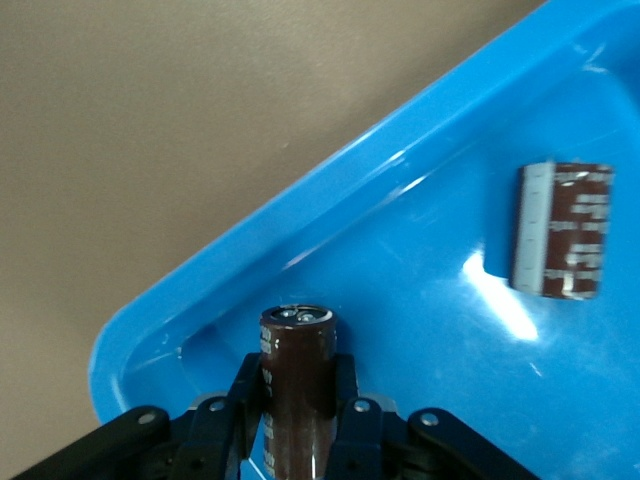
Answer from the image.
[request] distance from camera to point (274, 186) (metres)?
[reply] 0.165
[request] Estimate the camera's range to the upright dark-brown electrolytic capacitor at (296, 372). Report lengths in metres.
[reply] 0.138
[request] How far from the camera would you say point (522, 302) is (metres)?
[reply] 0.161
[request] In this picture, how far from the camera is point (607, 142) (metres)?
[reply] 0.150
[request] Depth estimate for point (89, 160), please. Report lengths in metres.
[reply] 0.171
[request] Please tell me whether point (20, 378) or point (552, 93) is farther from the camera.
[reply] point (20, 378)
